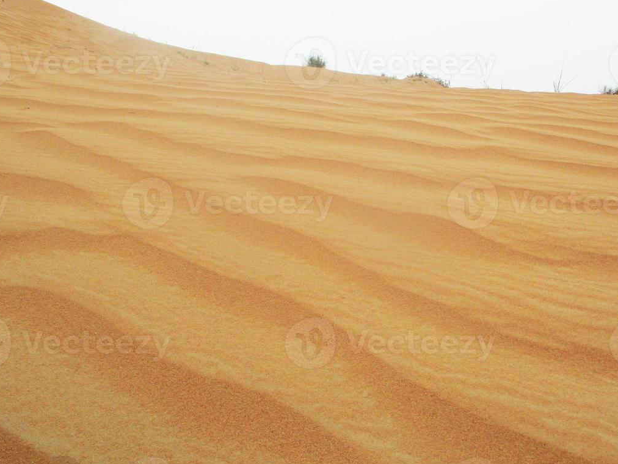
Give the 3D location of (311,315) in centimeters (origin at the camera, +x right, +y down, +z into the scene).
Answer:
(1, 20, 127)

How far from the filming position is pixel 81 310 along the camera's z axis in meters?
1.22

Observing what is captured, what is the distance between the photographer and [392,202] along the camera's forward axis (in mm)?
1907

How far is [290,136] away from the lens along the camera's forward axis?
2614 mm

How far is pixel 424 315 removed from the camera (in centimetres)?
129

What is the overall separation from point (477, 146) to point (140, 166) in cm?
163

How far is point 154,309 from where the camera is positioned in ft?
4.11

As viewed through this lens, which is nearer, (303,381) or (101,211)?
(303,381)

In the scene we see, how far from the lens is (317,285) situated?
54.9 inches

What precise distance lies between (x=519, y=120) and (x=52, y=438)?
306 cm

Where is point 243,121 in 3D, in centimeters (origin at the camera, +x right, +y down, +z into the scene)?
(-36, -60, 280)

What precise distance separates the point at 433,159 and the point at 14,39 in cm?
512

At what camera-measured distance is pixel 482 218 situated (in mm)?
1801

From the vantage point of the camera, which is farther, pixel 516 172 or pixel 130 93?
pixel 130 93

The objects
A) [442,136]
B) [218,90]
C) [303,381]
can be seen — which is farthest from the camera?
[218,90]

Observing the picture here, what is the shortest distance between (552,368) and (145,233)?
1180 mm

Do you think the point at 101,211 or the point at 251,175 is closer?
the point at 101,211

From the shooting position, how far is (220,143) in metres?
2.44

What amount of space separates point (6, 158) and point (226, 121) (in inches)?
43.7

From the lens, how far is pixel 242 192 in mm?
1942

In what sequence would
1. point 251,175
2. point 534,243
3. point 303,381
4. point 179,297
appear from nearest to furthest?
point 303,381, point 179,297, point 534,243, point 251,175

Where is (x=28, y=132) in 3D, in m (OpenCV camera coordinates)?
(-1.30, -0.46, 2.38)

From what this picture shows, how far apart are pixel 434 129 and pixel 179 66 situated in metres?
3.84
